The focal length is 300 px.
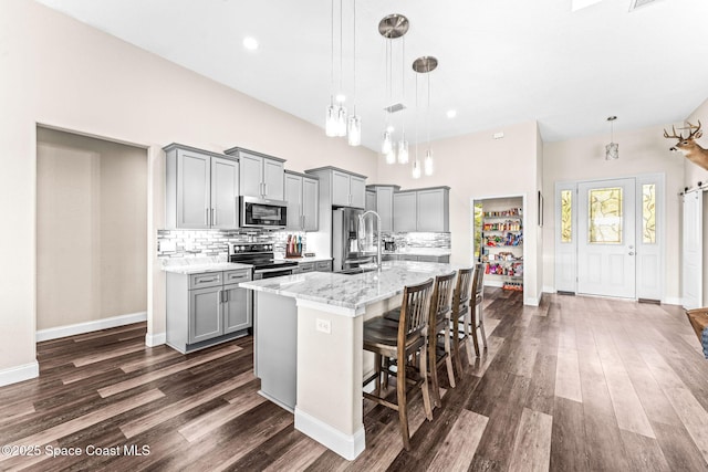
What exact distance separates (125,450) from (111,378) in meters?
1.19

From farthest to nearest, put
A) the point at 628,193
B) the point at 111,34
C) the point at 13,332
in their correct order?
the point at 628,193, the point at 111,34, the point at 13,332

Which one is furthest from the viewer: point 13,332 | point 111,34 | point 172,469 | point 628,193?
point 628,193

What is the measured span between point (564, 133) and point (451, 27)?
180 inches

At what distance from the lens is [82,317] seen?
12.9 ft

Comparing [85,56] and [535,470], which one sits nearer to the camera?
[535,470]

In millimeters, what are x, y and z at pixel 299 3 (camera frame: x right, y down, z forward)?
(-505, -2142, 2762)

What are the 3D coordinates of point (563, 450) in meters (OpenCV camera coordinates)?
(1.29, 1.32, 1.85)

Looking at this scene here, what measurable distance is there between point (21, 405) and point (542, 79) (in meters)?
6.38

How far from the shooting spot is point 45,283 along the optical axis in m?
3.64

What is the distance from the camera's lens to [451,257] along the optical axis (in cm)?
644

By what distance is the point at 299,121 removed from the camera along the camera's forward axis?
543cm

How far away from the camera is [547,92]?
4.42 m

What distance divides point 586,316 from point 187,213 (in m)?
6.04

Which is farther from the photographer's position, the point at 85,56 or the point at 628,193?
the point at 628,193

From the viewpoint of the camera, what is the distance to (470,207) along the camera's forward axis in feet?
20.6

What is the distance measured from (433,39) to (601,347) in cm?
400

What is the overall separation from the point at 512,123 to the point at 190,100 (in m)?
5.42

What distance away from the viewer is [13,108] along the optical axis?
8.77 feet

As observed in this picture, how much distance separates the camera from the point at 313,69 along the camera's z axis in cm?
386

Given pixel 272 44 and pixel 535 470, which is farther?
pixel 272 44

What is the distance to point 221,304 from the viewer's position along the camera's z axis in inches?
139

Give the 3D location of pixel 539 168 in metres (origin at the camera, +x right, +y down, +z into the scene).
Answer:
(3.73, -1.36, 6.03)
